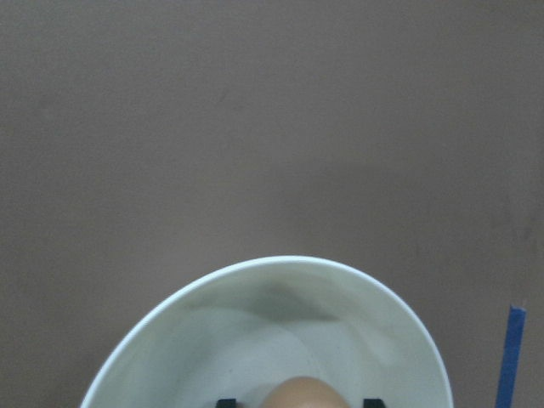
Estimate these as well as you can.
How far into the scene is the white bowl @ <280, 263>, counting from the camera? 0.120 meters
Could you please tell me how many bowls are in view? Just one
What is the depth value of the point at <164, 110>? 0.155 meters
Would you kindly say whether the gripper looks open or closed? It looks open
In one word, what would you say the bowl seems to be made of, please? Plastic
